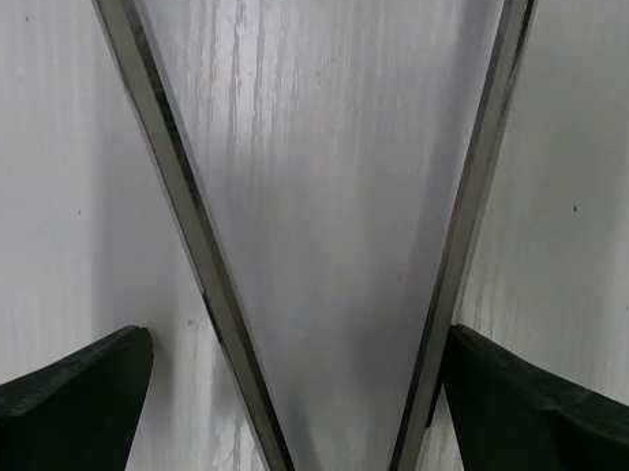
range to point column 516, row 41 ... 0.139 m
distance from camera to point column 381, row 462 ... 0.153 m
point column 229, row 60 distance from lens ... 0.141 m
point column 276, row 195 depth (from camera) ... 0.145 m
